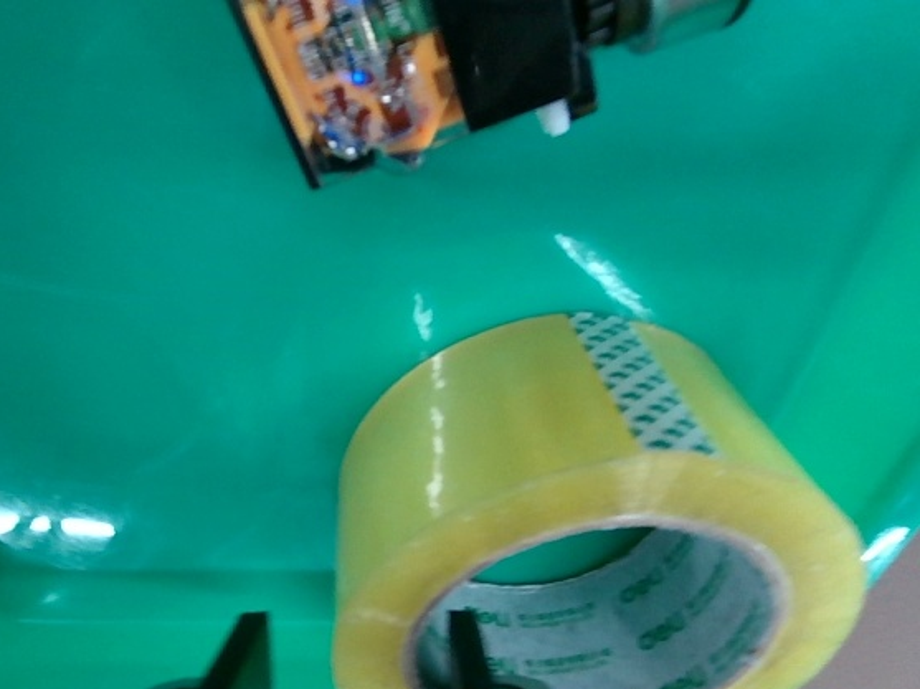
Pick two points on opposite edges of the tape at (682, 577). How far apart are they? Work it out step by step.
Physical span ≈ 9.4 cm
Edge pixels: (339, 550), (838, 510)
Apparent span = √((838 - 339)² + (550 - 510)²) = 501 px
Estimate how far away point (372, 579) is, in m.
0.118
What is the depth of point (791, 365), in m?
0.150
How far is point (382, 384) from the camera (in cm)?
14.7
